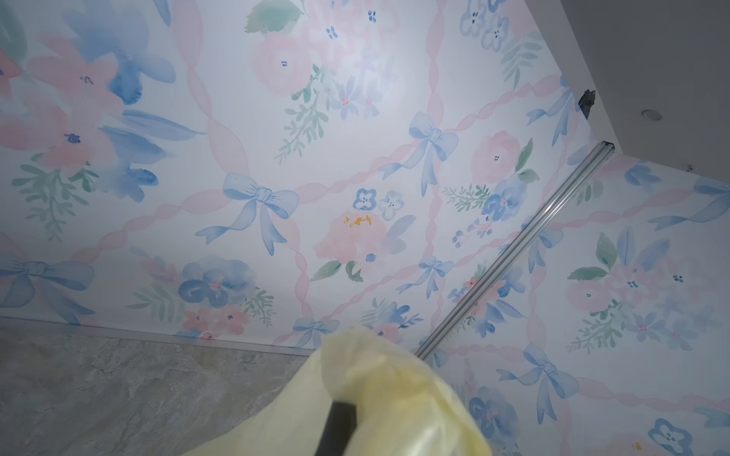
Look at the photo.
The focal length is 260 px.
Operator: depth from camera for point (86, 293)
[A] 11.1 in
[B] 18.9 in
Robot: B
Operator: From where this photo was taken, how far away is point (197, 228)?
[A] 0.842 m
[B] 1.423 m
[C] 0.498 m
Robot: C
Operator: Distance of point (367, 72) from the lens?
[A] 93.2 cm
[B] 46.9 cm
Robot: B
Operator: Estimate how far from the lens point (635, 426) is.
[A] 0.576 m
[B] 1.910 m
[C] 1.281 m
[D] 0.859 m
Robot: A
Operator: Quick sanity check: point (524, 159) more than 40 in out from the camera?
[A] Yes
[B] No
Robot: B
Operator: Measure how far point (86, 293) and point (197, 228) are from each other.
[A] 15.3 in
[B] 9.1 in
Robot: B
